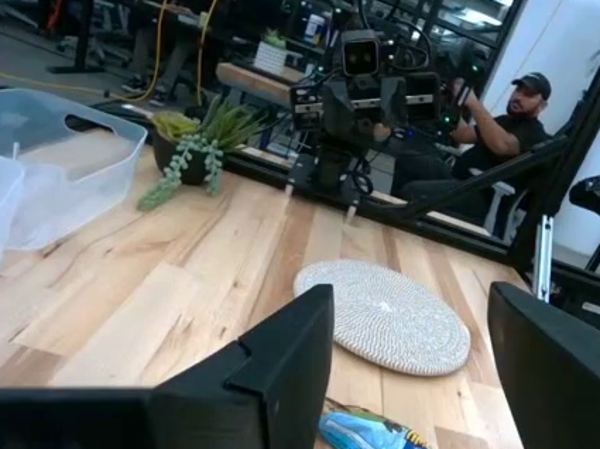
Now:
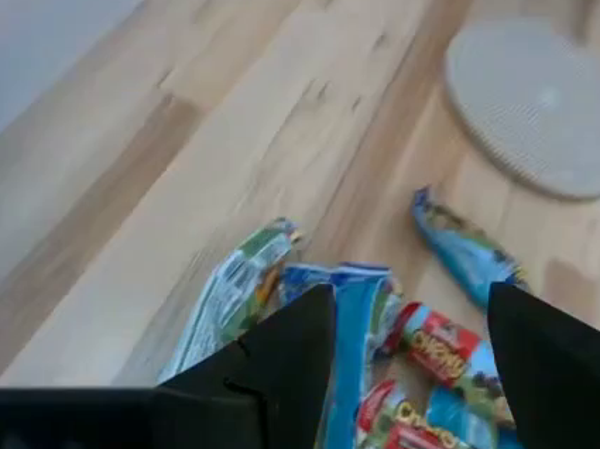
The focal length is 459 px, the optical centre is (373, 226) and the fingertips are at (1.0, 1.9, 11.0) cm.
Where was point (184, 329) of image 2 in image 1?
out of view
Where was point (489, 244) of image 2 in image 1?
[376, 418]
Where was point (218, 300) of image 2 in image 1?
out of view
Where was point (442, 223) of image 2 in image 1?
[328, 408]
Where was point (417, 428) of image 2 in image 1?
out of view
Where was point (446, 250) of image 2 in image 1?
[338, 433]
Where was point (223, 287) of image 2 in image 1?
out of view
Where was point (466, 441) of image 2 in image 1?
out of view
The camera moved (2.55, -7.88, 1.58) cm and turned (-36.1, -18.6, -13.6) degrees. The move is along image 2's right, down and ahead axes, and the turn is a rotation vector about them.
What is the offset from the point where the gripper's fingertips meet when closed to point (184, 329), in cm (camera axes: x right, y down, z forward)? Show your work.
Same point in image 1: out of view, so can't triangulate
Estimated depth ≈ 25.3 cm
Right of the camera = (x − centre x) × depth / focal length = (184 − 373) × 25.3 / 459 = -10.4 cm
Down from the camera = (y − centre y) × depth / focal length = (329 − 226) × 25.3 / 459 = 5.7 cm
Offset = (right, down, depth) − fingertips = (-10.4, 5.7, 25.3) − (1.0, 1.9, 11.0) = (-11.4, 3.8, 14.3) cm
Is that point where the fingertips would close? no
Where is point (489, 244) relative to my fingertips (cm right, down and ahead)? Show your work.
Same point in image 1: (376, 418)
Lens distortion: small
Corrected for the turn = (376, 418) rotated by (36.1, 18.6, 13.6) degrees = (519, 133)
Disparity in y = 133 − 244 = -111 px
Pixels from centre = 133 − 226 = -93 px
Depth = (focal length × move down − pixels from centre × move ahead) / disparity = (459 × (-7.88) − (-93) × 1.58) / (-111) = (-3616.92 − (-146.94)) / (-111) = -3469.98 / (-111) = 31.3 cm
Right of the camera = (x − centre x) × depth / focal length = (489 − 373) × 31.3 / 459 = 7.9 cm
Down from the camera = (y − centre y) × depth / focal length = (244 − 226) × 31.3 / 459 = 1.2 cm
Offset = (right, down, depth) − fingertips = (7.9, 1.2, 31.3) − (1.0, 1.9, 11.0) = (6.9, -0.7, 20.3) cm
Is that point where the fingertips would close? no
